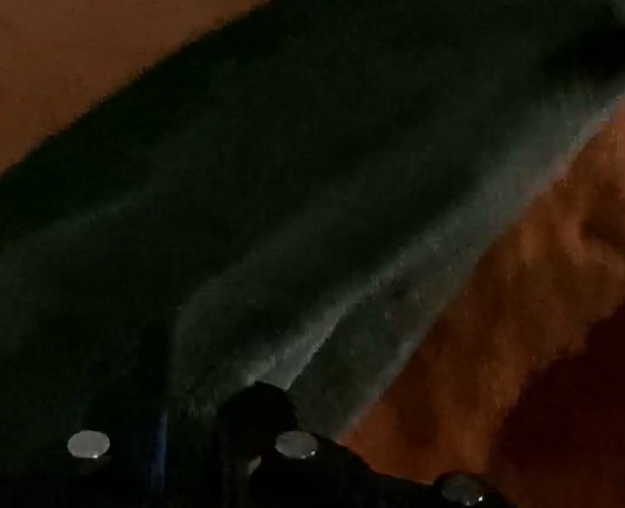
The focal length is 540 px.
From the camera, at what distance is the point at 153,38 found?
285 millimetres

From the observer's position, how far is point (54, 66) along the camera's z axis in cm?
27.7

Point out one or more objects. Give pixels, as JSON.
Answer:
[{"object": "dark green garment", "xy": [239, 165]}]

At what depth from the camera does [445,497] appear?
3.16 inches

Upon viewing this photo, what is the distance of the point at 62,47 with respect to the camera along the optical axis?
0.285 metres

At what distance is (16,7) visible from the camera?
0.312m

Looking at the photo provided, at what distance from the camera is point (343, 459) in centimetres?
8.6

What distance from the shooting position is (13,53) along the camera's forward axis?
28.5cm

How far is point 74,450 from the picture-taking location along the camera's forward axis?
0.265 feet
